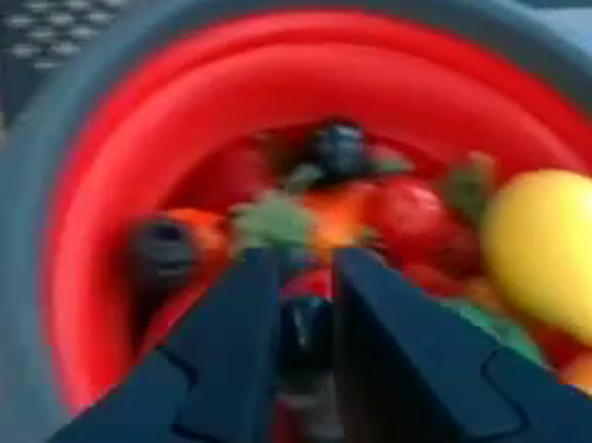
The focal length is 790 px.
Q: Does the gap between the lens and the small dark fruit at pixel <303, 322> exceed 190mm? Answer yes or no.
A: No
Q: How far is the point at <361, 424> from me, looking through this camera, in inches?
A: 3.6in
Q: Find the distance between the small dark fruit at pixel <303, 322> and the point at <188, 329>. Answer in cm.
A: 3.0cm
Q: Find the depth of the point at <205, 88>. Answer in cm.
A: 24.9cm
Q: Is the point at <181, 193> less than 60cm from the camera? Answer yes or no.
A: Yes
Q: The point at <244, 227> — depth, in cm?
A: 23.7cm
